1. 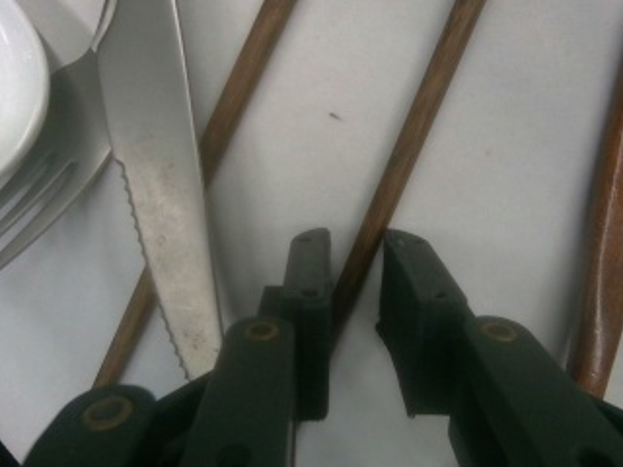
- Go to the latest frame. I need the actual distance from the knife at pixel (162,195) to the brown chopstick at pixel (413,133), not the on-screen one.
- 62mm.
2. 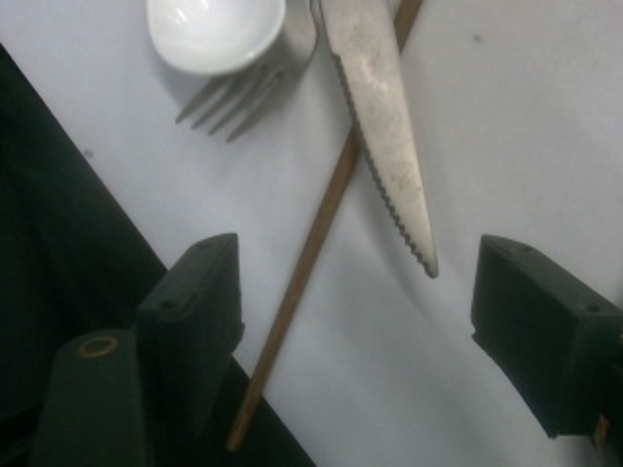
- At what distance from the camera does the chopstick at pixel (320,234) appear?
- 137mm.
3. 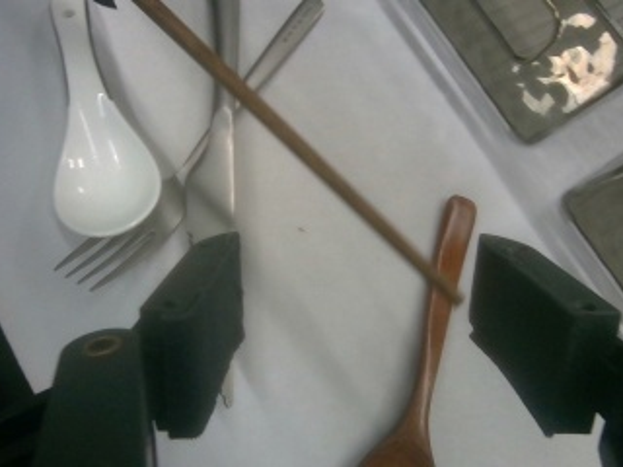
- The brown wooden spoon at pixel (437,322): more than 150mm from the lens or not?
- Yes.
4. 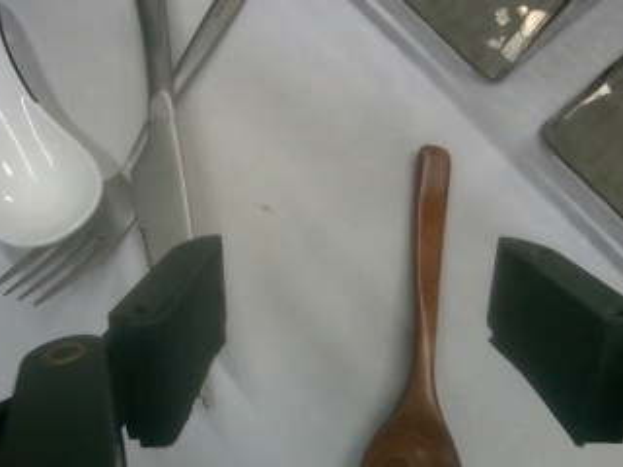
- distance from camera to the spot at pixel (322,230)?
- 188mm.
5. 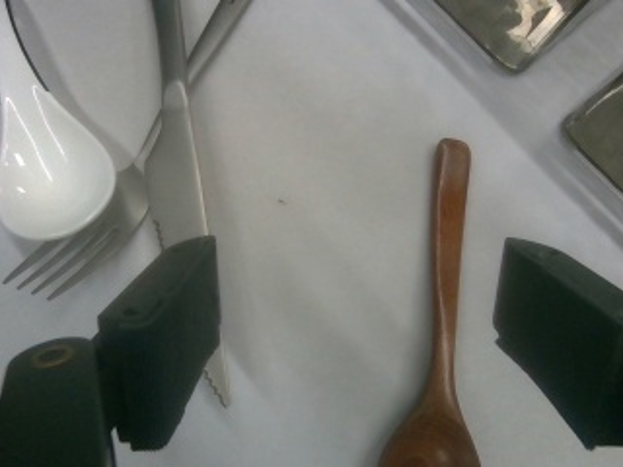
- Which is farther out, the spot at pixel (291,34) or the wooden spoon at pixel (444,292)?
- The spot at pixel (291,34).
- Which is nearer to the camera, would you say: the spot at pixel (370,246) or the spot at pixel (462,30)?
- The spot at pixel (370,246).
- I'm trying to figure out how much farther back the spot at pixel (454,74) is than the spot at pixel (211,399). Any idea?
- 52mm.
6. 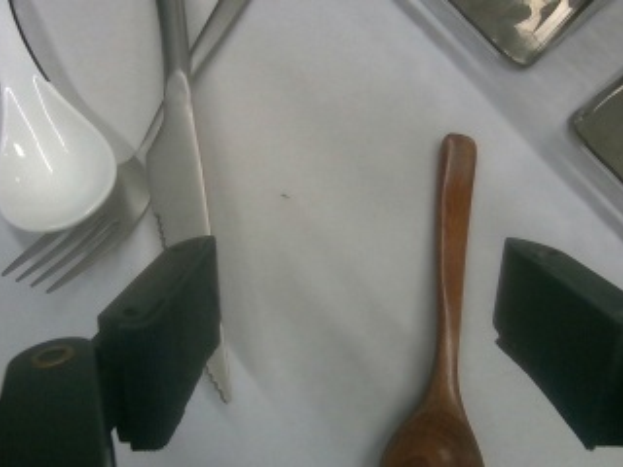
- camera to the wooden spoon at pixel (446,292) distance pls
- 170mm.
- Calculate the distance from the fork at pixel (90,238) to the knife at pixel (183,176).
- 42mm.
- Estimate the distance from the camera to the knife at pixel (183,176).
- 161mm.
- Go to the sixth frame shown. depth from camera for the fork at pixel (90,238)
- 159mm.
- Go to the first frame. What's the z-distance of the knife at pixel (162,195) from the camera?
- 94mm.
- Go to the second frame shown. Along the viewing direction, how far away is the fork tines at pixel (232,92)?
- 128mm.
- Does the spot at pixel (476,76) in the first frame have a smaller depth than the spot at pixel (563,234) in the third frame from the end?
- Yes.
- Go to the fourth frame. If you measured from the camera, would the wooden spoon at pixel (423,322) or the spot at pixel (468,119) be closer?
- The wooden spoon at pixel (423,322).
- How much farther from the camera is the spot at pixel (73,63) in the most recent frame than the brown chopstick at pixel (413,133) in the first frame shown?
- 79mm.
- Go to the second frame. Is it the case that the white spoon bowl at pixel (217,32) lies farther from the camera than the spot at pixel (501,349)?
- Yes.
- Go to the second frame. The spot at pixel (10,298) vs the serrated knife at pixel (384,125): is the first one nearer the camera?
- No.
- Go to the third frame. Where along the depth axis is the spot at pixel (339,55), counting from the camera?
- 231mm.
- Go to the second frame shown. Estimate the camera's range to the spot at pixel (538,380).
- 75mm.
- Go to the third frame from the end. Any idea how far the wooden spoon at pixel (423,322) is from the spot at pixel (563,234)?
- 89mm.
